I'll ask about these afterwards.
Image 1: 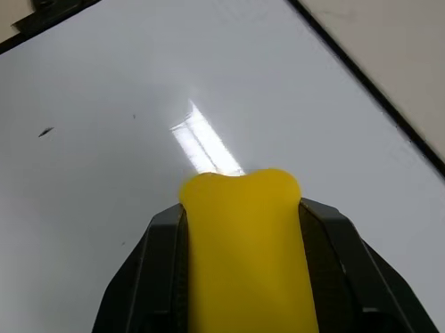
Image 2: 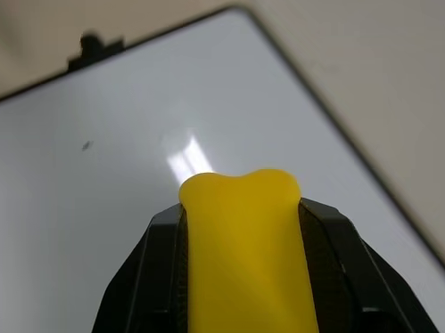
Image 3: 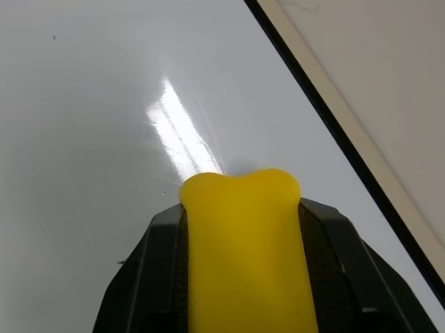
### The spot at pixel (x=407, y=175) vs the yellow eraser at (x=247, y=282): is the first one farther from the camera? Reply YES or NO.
YES.

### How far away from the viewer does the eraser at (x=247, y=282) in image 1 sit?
The depth is 0.083 meters.

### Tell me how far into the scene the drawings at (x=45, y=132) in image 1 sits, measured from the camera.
0.125 meters or so.

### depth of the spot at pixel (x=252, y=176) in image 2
That's 0.101 meters.

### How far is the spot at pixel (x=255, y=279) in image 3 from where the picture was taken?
Somewhere near 0.080 meters.

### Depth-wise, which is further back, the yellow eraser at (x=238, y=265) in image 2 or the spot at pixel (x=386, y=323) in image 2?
the yellow eraser at (x=238, y=265) in image 2

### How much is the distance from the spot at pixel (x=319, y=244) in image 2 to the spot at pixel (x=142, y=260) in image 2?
About 0.038 meters apart.

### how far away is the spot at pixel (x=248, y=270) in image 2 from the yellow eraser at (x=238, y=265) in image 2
About 0.003 meters.

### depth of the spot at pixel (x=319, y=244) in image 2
Somewhere near 0.077 meters.

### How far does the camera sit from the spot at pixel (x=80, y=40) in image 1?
The spot at pixel (x=80, y=40) in image 1 sits about 0.135 meters away.

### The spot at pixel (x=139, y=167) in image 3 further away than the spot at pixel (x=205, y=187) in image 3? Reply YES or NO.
YES.

